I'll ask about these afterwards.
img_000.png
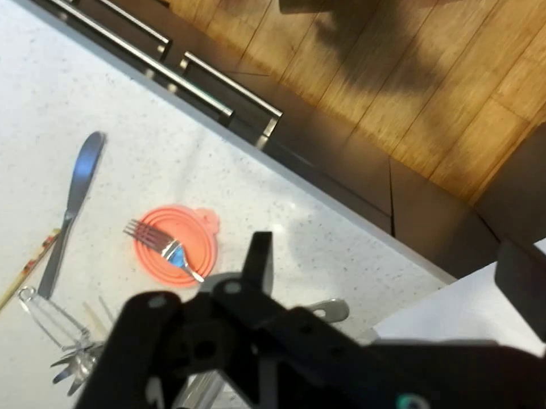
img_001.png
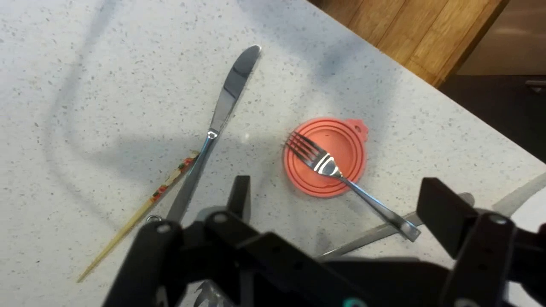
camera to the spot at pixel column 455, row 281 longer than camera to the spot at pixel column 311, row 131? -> no
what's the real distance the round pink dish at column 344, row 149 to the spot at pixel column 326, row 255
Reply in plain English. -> About 5.4 in, straight-line.
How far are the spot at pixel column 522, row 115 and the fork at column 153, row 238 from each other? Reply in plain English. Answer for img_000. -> Estimated: 44.4 in.
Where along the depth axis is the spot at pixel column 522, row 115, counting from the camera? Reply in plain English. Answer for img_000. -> 45.1 in or so.
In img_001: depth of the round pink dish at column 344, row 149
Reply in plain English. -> The camera is 13.8 in from the round pink dish at column 344, row 149.
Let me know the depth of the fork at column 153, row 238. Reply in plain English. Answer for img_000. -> Depth: 17.9 in.
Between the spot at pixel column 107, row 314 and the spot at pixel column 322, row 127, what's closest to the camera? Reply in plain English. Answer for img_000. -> The spot at pixel column 107, row 314 sits closer.
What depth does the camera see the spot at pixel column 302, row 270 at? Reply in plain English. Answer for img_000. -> 17.1 in, roughly.
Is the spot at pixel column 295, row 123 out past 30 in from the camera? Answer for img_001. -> no
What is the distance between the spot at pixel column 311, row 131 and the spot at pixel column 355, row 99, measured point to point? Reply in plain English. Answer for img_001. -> Looks like 2.3 in.
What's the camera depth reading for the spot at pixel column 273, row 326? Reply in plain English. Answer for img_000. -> It's 3.7 in away.
